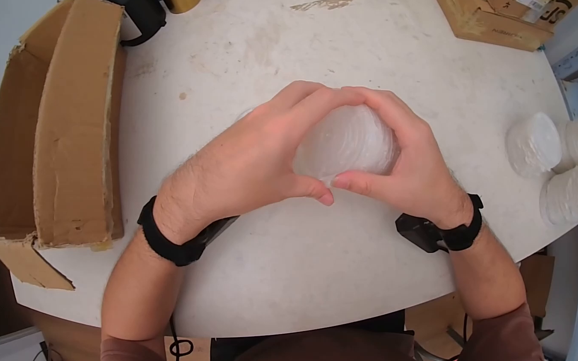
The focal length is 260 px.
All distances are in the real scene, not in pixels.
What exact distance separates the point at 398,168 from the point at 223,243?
228 mm

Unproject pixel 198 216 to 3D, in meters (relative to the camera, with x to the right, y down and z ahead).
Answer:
(-0.067, 0.027, 0.185)

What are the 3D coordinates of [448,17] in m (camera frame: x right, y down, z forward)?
(0.292, -0.305, 0.349)

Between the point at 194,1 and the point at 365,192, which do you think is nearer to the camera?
the point at 365,192

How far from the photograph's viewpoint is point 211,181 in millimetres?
182

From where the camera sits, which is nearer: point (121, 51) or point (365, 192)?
point (365, 192)

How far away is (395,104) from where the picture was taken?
213 millimetres

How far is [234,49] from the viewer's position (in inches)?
14.16

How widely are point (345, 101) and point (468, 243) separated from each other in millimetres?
201

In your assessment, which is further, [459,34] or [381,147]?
[459,34]

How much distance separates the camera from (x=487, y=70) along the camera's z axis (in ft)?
1.130

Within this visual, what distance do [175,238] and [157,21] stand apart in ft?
1.330

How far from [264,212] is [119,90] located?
1.054 feet

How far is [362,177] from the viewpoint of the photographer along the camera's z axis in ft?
0.715

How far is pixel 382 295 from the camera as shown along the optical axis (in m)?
0.312

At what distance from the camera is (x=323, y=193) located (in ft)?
0.786

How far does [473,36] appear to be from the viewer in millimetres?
341

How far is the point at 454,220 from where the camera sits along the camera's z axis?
220mm

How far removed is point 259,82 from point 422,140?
24.0 cm

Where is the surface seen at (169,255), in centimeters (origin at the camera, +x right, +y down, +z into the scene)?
(-10.1, 6.4, 19.9)

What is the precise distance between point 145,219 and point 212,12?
1.207ft
